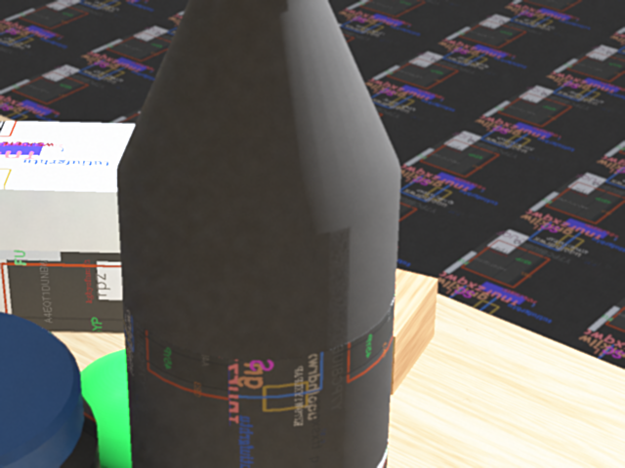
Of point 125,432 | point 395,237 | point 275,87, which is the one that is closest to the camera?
point 275,87

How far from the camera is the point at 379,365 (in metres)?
0.435

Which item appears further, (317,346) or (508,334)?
(508,334)

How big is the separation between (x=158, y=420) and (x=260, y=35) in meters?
0.114

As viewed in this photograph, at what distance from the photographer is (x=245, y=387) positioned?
415mm

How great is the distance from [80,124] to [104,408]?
0.198 metres

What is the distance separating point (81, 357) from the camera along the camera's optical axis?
67.4 cm

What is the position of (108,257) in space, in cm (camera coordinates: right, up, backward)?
(-8.6, -1.0, -67.0)

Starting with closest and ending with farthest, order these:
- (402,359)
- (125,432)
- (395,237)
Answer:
(395,237) → (125,432) → (402,359)

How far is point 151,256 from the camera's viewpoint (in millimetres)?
408

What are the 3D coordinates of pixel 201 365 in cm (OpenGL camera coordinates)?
(-2.9, -3.4, -41.4)

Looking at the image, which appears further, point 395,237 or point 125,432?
point 125,432

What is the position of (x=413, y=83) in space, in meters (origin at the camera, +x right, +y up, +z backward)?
(0.151, 0.225, -2.371)

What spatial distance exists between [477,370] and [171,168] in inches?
11.87

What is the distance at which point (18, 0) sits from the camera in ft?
8.638

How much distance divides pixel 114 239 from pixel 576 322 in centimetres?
121.6

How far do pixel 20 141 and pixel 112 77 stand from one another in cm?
170.4

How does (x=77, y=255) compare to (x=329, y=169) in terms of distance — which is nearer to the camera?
(x=329, y=169)

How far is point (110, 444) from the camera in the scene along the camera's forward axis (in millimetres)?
539

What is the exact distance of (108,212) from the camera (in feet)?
2.162

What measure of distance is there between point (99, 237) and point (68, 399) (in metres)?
0.255

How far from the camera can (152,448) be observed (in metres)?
0.441

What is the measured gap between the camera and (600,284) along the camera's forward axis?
6.192ft
